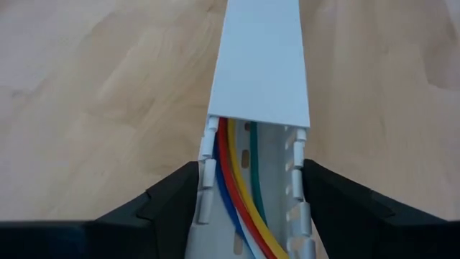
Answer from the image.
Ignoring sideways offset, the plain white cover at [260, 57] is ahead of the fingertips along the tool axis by 3.2 centimeters.
